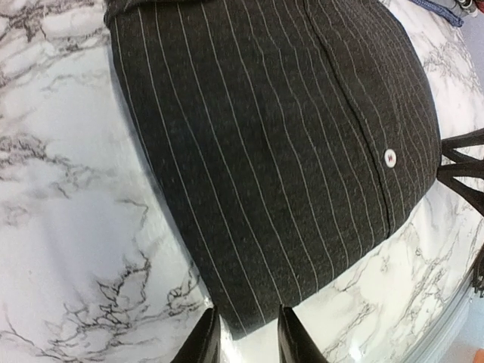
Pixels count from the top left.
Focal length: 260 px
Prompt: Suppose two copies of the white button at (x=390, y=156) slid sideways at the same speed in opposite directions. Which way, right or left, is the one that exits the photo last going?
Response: left

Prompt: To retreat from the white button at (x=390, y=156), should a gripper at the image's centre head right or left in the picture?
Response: left

